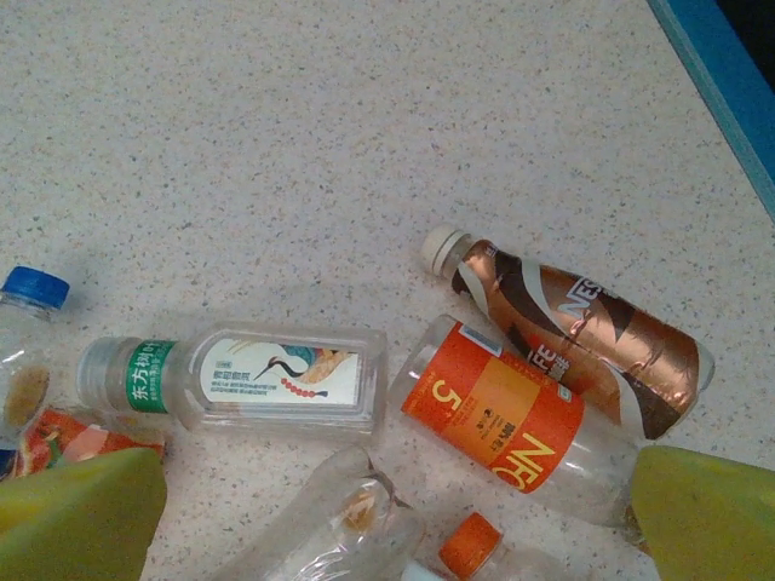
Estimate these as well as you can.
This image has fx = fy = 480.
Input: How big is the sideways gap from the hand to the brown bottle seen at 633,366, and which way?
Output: right by 117 mm
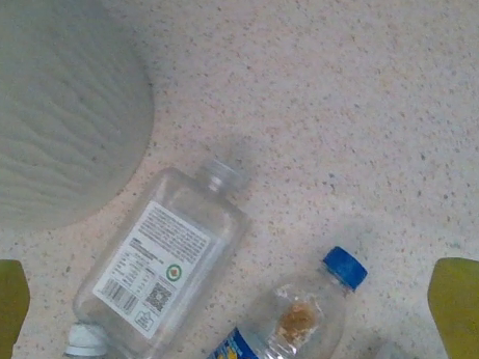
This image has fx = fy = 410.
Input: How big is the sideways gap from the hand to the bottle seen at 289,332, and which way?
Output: right by 45 mm
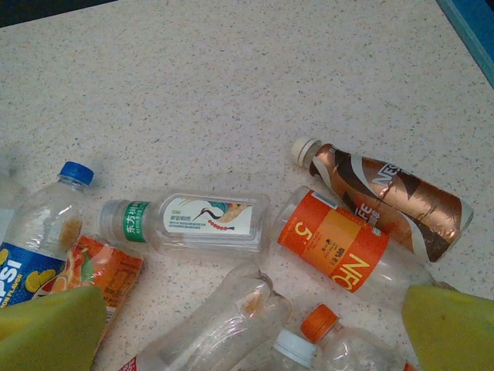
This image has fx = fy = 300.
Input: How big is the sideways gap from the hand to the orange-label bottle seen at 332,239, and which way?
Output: right by 65 mm
